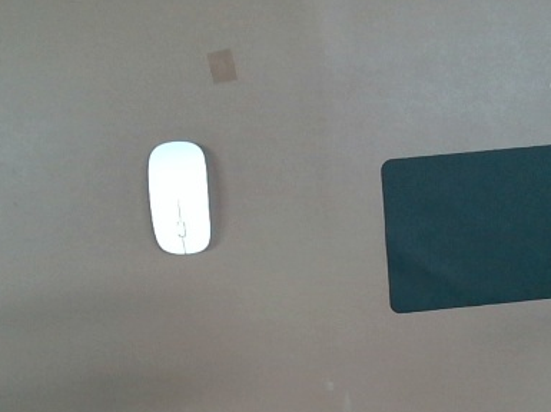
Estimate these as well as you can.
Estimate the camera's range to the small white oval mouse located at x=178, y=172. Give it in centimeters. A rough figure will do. Depth: 56 cm.
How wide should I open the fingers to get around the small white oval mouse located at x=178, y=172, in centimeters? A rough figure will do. Looks like 6 cm.
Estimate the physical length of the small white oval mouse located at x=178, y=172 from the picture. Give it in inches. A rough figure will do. Approximately 4 in.
